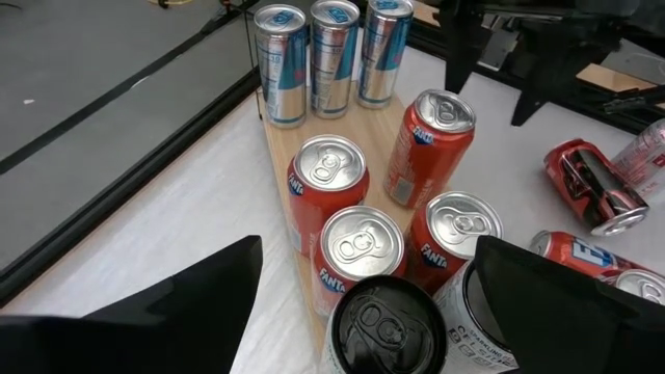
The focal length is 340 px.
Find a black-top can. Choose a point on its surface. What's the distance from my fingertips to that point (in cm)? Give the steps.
Where the fingertips would meet: at (366, 249), depth ≈ 11.0 cm
Black-top can: at (387, 324), depth ≈ 15.7 cm
Ahead = object depth - fingertip depth = 15.7 - 11.0 = 4.7 cm
Right of the fingertips ≈ 1.4 cm
Down from the fingertips ≈ 4.4 cm
Distance = sqrt(ahead^2 + right^2 + down^2) = sqrt(4.7^2 + 1.4^2 + 4.4^2) = 6.6 cm
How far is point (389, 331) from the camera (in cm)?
15.5
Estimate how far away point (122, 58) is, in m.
1.931
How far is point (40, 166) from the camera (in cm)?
147.6
